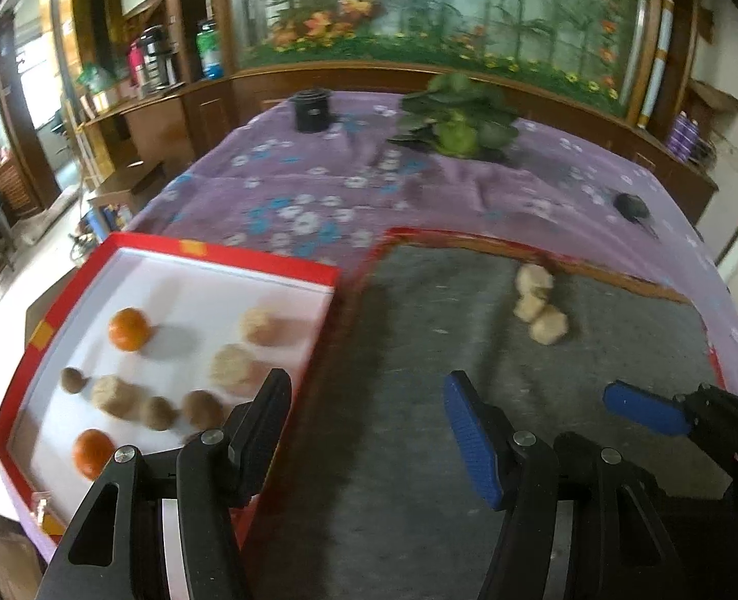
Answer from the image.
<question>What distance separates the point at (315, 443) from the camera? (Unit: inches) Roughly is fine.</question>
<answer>Looks like 6in.</answer>
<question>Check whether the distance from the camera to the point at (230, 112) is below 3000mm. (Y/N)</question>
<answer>Y</answer>
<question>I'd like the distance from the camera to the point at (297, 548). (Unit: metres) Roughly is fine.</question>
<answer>I'd estimate 0.12m.</answer>
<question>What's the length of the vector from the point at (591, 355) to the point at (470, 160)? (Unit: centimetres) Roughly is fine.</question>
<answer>I'd say 28cm.</answer>
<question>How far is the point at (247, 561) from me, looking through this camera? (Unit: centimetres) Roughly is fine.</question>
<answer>11cm, roughly.</answer>
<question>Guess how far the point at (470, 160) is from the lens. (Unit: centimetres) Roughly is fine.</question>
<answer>Depth: 36cm.</answer>
